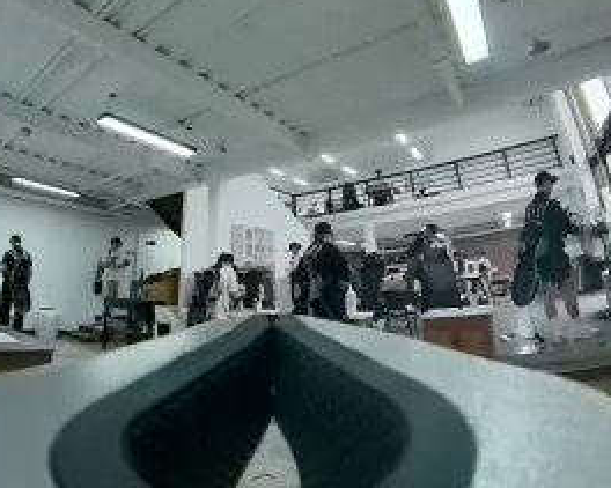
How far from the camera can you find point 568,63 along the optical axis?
2596mm

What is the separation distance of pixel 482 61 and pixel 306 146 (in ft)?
7.224

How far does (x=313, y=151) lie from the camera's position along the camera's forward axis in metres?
4.090

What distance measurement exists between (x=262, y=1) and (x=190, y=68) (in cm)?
99.1

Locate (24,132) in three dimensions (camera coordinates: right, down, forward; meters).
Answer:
(-3.626, -1.221, 3.470)

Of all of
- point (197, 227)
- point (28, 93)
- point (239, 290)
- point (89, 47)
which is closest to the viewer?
point (89, 47)

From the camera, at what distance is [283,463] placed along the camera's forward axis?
6.941 ft

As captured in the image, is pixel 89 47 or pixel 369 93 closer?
pixel 89 47

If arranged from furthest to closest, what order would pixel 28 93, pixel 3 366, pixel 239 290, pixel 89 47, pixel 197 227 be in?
pixel 197 227 > pixel 239 290 > pixel 28 93 > pixel 89 47 > pixel 3 366

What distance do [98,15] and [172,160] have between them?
9.606 feet

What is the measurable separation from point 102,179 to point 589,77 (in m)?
6.422

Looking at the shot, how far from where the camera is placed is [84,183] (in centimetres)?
492.2

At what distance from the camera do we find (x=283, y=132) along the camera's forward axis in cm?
377.9

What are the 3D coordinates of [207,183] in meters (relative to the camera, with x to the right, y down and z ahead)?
(-1.450, -0.852, 4.933)

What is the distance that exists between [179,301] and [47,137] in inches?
117.91

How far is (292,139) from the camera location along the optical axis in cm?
395.1

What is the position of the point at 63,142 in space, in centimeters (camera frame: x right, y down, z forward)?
(-322.6, -119.5, 382.8)

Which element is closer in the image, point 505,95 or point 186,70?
point 186,70

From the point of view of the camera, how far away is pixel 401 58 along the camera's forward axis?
8.711 feet

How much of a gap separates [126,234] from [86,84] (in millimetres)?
4016

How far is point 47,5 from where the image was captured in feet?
4.854

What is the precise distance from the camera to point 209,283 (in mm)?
4054

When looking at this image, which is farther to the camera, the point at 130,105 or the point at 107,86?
the point at 130,105
